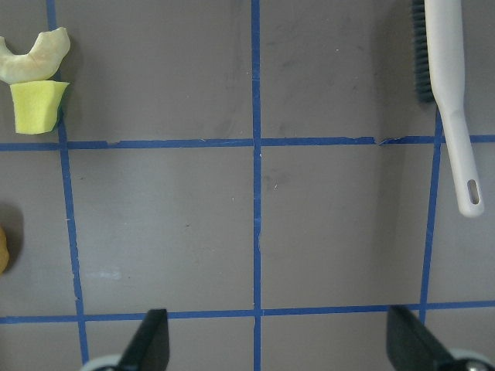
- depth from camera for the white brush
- 0.398 m
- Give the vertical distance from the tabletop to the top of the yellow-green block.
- 0.032 m
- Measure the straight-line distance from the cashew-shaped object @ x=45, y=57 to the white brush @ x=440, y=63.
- 0.443 m
